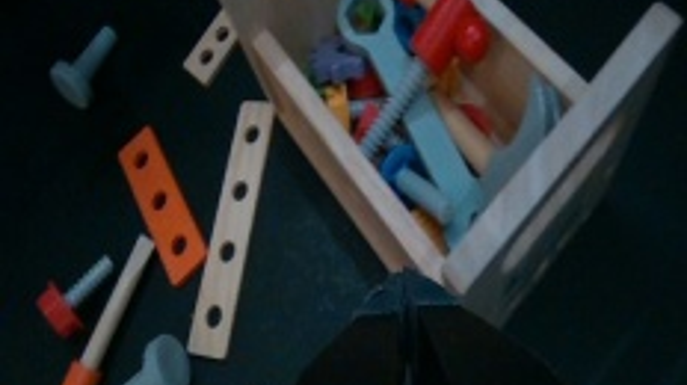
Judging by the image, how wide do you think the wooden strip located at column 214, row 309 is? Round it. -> 0.03 m
